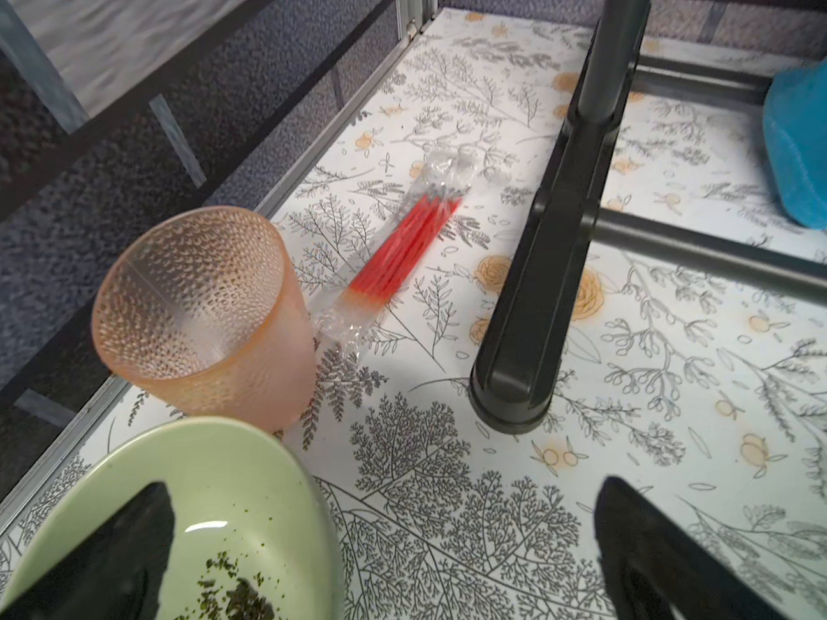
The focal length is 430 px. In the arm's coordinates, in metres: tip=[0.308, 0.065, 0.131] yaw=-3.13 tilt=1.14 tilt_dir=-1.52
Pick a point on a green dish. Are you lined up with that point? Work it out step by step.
Green dish: pixel (223, 470)
Spot straight below the gripper: (408, 559)
Error right in the picture ≈ -0.076 m
Error up in the picture ≈ 0.028 m
Picture right, in the arm's axes = (cos(yaw), sin(yaw)) = (cos(-3.13), sin(-3.13)) = (-1.000, -0.012)
Picture up, in the arm's axes = (-sin(yaw), cos(yaw)) = (0.012, -1.000)
Move = error right × picture right + error up × picture up = -0.076 × (-1.000, -0.012) + 0.028 × (0.012, -1.000) = (0.076, -0.027) m
New position = tip + move = (0.308, 0.065) + (0.076, -0.027) = (0.384, 0.038) m
Length of the move = √(0.076² + (-0.027)²) = 0.081 m
Lined up (within 0.02 m)? 0.081 ≥ 0.02, so no
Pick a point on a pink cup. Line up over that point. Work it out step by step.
Pink cup: pixel (192, 298)
Spot straight below the gripper: (408, 559)
Error right in the picture ≈ -0.099 m
Error up in the picture ≈ 0.097 m
Picture right, in the arm's axes = (cos(yaw), sin(yaw)) = (cos(-3.13), sin(-3.13)) = (-1.000, -0.012)
Picture up, in the arm's axes = (-sin(yaw), cos(yaw)) = (0.012, -1.000)
Move = error right × picture right + error up × picture up = -0.099 × (-1.000, -0.012) + 0.097 × (0.012, -1.000) = (0.100, -0.096) m
New position = tip + move = (0.308, 0.065) + (0.100, -0.096) = (0.408, -0.031) m
Length of the move = √(0.100² + (-0.096)²) = 0.139 m
Lined up before moving (within 0.02 m)? 0.139 ≥ 0.02, so no
